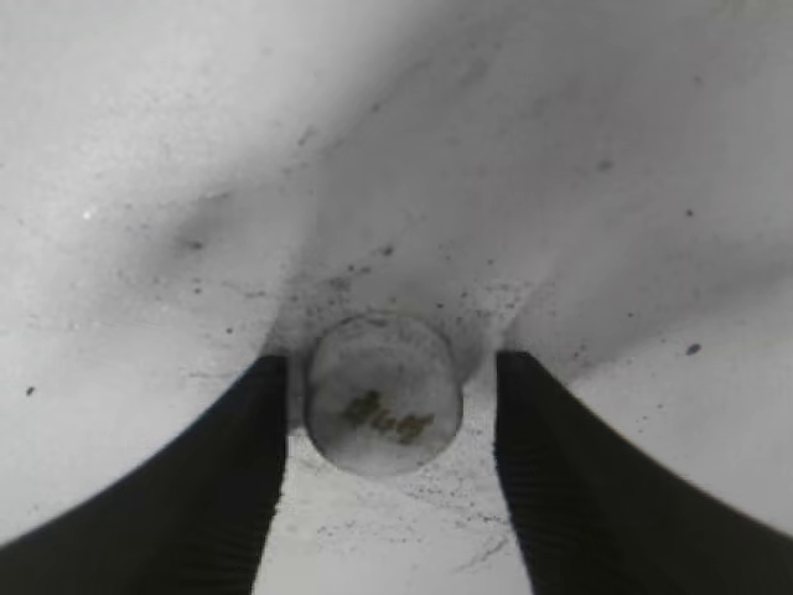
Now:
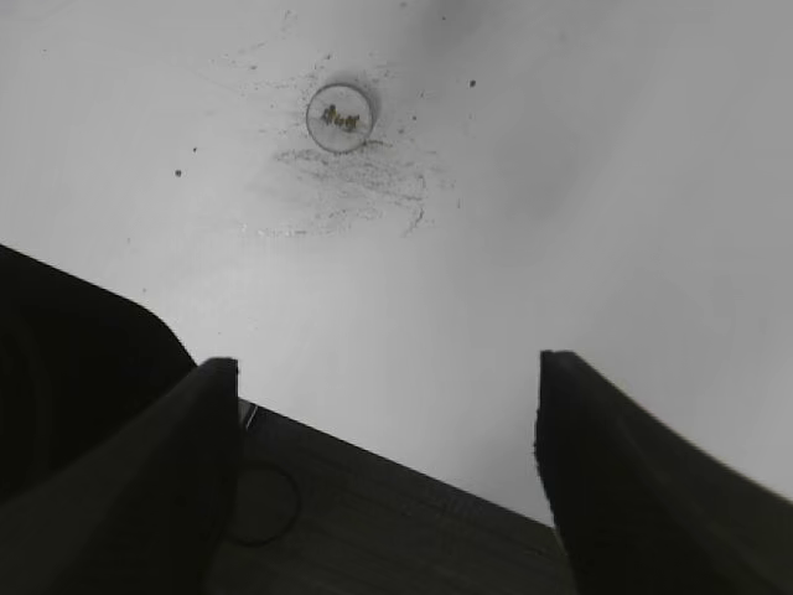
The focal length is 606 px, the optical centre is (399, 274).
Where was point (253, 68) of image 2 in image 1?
[194, 248]
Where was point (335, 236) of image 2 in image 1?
[321, 555]
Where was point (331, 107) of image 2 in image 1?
[370, 395]
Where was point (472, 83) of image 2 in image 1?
[698, 357]
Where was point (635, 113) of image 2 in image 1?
out of view
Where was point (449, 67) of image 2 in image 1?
[661, 320]
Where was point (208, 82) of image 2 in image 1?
[74, 259]
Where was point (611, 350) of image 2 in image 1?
out of view
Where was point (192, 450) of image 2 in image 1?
on the gripper
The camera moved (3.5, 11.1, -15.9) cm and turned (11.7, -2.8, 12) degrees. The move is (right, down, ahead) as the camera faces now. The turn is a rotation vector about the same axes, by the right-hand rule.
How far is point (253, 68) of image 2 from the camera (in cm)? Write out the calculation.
Match in image 1: (194, 248)
Lens distortion: small
With the camera's turn undone = (194, 248) rotated by (-11.7, 2.8, -12) degrees = (235, 412)
Shift in y = 412 - 68 = 344 px
Pixels from centre = 412 - 274 = 138 px
Depth = (focal length * move down - pixels from centre * move ahead) / shift = (606 * 11.1 - 138 * (-15.9)) / 344 = (6726.6 - (-2194.2)) / 344 = 8920.8 / 344 = 25.9 cm
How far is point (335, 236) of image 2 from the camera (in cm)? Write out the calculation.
Match in image 1: (321, 555)
Lens distortion: small
With the camera's turn undone = (321, 555) rotated by (-11.7, 2.8, -12) degrees = (424, 730)
Shift in y = 730 - 236 = 494 px
Pixels from centre = 730 - 274 = 456 px
Depth = (focal length * move down - pixels from centre * move ahead) / shift = (606 * 11.1 - 456 * (-15.9)) / 494 = (6726.6 - (-7250.4)) / 494 = 13977 / 494 = 28.3 cm
